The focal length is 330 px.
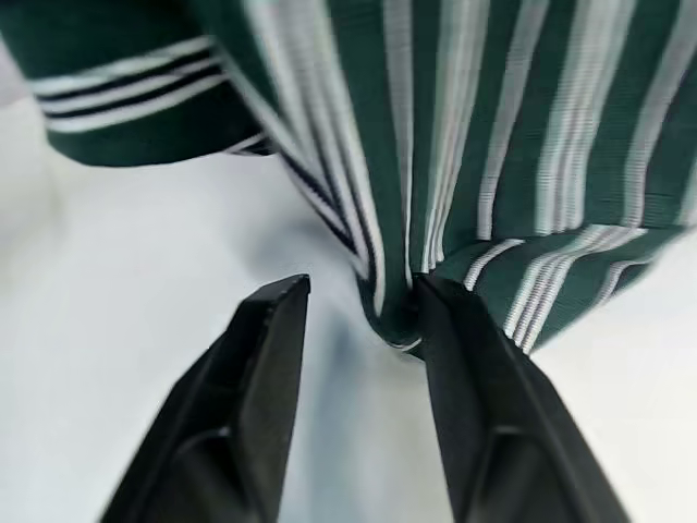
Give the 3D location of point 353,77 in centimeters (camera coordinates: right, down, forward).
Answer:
(0.0, -4.1, 6.8)

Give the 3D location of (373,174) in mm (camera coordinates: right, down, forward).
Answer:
(5, -24, 79)

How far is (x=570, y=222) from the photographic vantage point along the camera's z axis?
0.378 feet

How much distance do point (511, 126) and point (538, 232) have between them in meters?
0.040

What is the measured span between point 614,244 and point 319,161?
0.106 m

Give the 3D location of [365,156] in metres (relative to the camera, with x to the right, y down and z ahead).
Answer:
(0.003, -0.028, 0.076)

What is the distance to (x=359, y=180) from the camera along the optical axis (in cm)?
7.8

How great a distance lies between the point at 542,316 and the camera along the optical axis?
108mm

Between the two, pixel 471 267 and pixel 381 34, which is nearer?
pixel 381 34

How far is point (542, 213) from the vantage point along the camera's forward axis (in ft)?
0.371

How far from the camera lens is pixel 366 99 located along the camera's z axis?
7.1cm

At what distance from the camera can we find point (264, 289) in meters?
0.077

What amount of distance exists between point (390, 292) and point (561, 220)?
0.070m

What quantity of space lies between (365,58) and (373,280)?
51 millimetres

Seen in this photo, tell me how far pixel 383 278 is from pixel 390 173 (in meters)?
0.027

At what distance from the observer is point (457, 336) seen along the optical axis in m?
0.065

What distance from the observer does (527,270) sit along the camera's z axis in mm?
109

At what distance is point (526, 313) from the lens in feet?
0.350

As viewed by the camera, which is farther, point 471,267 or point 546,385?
point 471,267

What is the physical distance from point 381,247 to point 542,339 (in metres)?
0.065

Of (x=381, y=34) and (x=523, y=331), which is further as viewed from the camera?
(x=523, y=331)
